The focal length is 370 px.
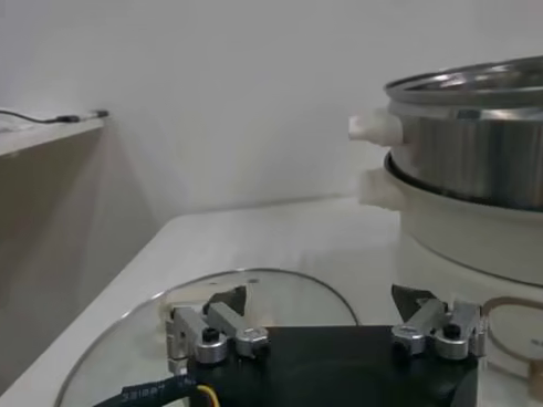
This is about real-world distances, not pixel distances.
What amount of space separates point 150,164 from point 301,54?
0.365 metres

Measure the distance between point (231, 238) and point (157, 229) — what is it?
26.1 centimetres

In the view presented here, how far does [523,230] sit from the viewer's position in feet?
0.741

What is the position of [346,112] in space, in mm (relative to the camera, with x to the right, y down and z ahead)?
(137, -165, 656)

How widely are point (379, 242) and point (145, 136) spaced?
495 millimetres

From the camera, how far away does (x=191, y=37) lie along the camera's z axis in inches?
25.68

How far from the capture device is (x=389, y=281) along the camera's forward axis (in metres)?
0.423

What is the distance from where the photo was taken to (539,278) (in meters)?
0.232

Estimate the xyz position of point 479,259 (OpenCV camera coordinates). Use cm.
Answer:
(15.4, 4.1, 25.8)

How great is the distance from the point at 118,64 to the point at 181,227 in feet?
1.048

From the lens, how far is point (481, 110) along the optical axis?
22.3 cm

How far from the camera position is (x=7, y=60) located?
0.724 meters

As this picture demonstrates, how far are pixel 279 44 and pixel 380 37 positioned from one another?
6.80 inches

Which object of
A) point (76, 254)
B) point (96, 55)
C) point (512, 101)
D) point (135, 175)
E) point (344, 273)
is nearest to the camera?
point (512, 101)

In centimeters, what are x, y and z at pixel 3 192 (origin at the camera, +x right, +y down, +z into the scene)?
(-58.0, -2.2, 83.2)

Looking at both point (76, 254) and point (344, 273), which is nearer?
point (344, 273)

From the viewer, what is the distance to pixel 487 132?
22.4 cm

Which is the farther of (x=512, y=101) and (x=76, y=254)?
(x=76, y=254)

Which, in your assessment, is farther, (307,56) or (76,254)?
(76,254)

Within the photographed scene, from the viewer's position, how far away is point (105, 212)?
31.97 inches

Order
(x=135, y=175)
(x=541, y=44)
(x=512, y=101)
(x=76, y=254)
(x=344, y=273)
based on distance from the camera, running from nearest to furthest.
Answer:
(x=512, y=101), (x=344, y=273), (x=541, y=44), (x=135, y=175), (x=76, y=254)

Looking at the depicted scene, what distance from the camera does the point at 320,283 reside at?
43.9 centimetres

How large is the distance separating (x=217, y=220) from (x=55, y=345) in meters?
0.340
